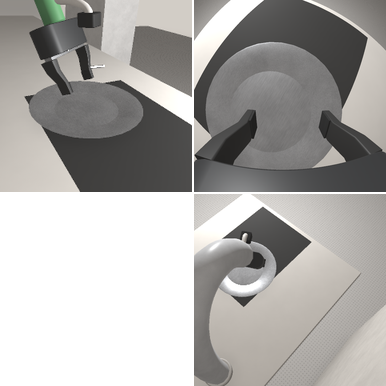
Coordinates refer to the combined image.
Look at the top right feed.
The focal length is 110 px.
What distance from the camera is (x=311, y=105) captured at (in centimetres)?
18.0

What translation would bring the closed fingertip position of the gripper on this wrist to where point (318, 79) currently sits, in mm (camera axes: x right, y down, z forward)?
(50, -53, 65)

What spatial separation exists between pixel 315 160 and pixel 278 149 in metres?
0.07

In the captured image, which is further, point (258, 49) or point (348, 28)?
point (348, 28)

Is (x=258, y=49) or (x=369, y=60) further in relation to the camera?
(x=369, y=60)

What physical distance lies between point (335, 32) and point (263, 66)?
0.586ft

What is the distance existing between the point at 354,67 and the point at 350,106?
80mm

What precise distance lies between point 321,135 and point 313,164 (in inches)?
2.14

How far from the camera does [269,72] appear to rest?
7.22 inches

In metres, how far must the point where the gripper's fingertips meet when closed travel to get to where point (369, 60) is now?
0.23

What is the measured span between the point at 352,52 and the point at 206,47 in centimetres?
34.1

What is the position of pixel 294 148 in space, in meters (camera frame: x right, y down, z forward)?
(0.009, 0.089, 0.172)

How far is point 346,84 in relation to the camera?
7.51 inches

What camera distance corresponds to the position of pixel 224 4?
982mm

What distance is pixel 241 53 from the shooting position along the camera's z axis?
17.4 cm

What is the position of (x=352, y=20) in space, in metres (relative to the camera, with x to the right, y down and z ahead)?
(0.832, -0.976, 1.004)

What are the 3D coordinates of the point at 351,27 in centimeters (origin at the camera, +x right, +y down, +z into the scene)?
(15.9, -17.0, 20.6)

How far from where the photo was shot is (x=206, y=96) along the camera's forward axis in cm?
17.9

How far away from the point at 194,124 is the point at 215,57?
161mm

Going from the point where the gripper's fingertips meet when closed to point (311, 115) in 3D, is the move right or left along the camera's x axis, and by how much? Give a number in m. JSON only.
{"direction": "right", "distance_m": 0.038}

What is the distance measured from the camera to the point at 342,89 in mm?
190

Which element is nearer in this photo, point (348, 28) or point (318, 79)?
point (318, 79)

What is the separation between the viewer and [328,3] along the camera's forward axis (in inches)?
40.11

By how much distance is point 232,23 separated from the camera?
197 mm
